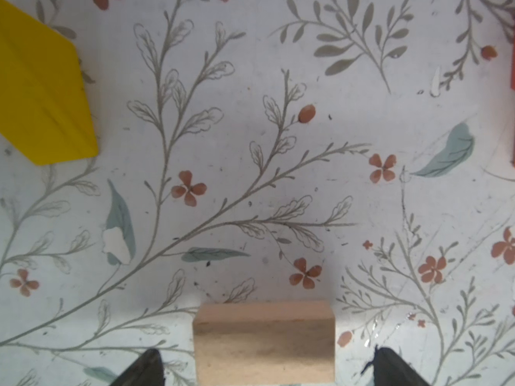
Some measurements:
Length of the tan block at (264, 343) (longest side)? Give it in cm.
5.8

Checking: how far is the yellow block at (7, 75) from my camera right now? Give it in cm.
8.1

